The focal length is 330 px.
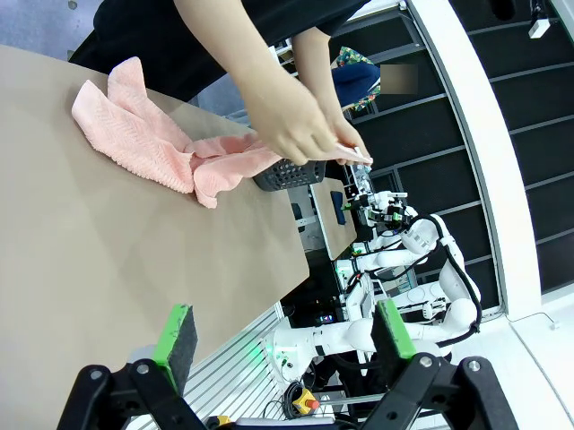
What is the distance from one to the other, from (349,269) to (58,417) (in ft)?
6.726

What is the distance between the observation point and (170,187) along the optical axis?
0.651m

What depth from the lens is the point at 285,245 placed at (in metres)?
1.147

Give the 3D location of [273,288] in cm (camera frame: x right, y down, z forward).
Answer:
(-4.0, 20.5, 96.9)

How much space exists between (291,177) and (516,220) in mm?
4150

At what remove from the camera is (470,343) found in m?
3.792

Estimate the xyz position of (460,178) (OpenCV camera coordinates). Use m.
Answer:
(2.476, -0.589, 4.150)

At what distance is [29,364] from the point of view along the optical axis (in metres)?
0.282

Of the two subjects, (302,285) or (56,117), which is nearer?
(56,117)

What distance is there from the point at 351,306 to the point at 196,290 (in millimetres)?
1739

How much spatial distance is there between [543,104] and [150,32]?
4.902m

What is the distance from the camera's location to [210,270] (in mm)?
705

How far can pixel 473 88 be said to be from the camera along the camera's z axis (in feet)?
12.091

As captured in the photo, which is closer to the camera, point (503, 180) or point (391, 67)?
point (503, 180)

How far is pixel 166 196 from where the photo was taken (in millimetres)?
632

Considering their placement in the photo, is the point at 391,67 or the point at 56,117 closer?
the point at 56,117

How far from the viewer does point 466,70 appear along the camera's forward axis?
144.69 inches
